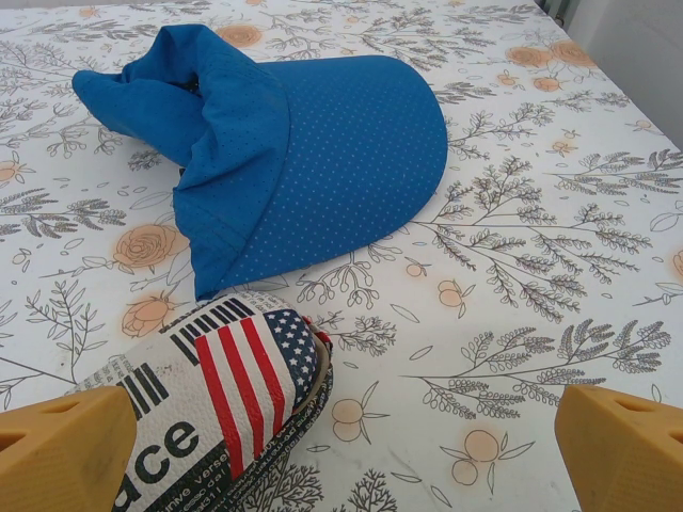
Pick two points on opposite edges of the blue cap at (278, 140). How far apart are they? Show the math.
Physical size ≈ 11.3 cm
Edges: (228, 43), (339, 255)
Size in pixels = sqrt((339 - 228)^2 + (255 - 43)^2) = 239 px
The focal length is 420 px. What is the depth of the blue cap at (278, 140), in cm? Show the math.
Depth = focal length * physical size / size in pixels = 420 * 11.3 / 239 = 19.9 cm
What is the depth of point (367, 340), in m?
0.169
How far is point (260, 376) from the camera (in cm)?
12.7
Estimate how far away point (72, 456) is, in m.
0.075
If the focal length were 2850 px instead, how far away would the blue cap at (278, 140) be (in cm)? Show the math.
Depth = focal length * physical size / size in pixels = 2850 * 11.3 / 239 = 134.7 cm
